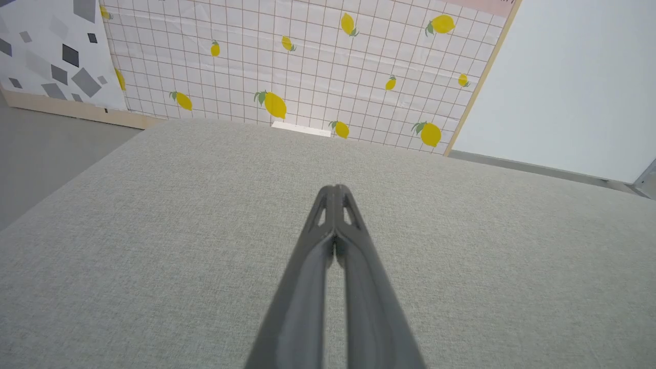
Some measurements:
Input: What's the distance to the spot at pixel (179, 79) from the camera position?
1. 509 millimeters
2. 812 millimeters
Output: 2
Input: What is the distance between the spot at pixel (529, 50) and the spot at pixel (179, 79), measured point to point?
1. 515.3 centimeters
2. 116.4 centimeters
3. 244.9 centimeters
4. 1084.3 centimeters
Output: 2
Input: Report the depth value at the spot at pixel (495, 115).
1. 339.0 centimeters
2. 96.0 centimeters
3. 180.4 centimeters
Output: 2
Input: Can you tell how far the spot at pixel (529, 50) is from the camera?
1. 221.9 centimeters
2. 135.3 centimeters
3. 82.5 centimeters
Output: 3
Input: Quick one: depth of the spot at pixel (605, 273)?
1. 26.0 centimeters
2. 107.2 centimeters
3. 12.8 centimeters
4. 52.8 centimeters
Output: 1
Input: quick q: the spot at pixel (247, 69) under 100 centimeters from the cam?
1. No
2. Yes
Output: 2
